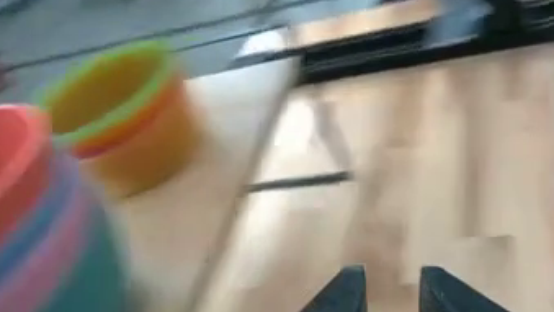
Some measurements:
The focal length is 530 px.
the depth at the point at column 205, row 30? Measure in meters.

3.379 metres.

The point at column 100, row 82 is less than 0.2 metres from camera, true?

No.

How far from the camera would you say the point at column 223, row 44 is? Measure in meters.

3.126 metres.

